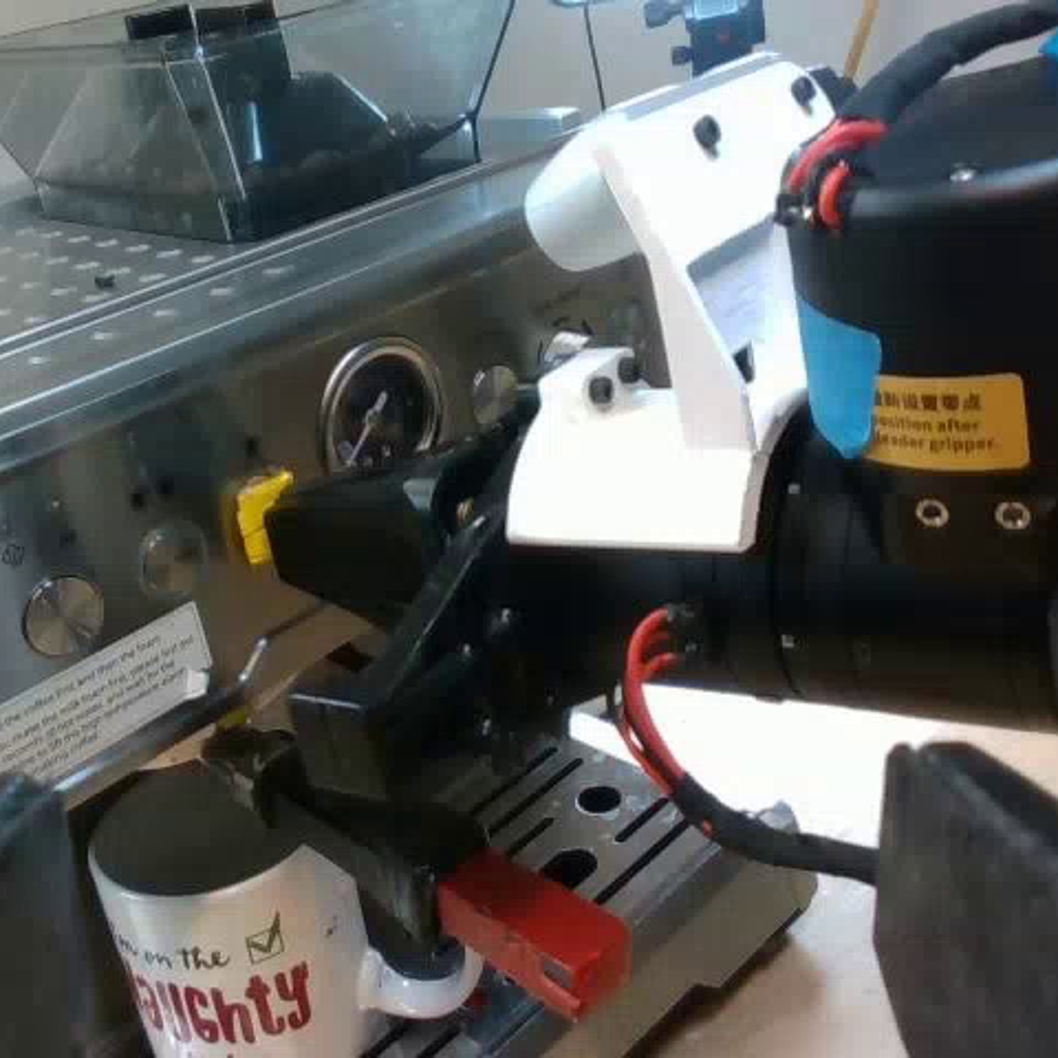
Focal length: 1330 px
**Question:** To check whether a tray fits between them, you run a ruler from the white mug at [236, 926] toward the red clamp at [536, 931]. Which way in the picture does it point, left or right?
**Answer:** right

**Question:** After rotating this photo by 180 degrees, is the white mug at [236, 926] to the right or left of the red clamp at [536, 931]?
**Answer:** right

